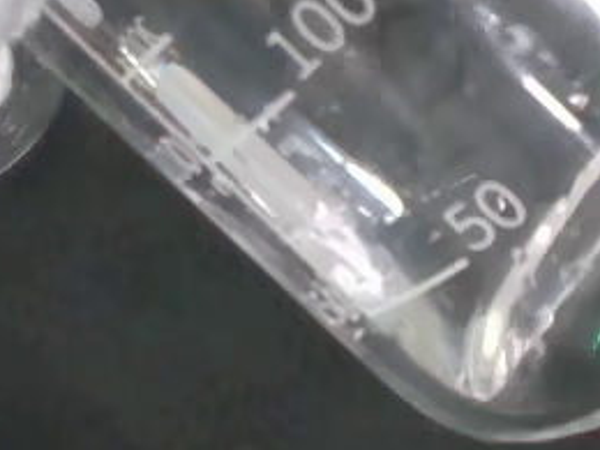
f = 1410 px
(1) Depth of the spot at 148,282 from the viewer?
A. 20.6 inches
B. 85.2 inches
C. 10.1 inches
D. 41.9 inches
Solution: C. 10.1 inches
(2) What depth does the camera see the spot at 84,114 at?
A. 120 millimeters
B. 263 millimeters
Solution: B. 263 millimeters
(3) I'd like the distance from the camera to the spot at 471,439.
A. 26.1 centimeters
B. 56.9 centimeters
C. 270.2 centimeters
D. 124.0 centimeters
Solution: A. 26.1 centimeters
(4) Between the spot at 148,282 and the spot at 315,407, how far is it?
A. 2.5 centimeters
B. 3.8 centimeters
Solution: B. 3.8 centimeters
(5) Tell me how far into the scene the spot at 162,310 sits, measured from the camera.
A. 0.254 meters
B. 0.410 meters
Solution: A. 0.254 meters
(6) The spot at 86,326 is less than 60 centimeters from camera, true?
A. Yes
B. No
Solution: A. Yes
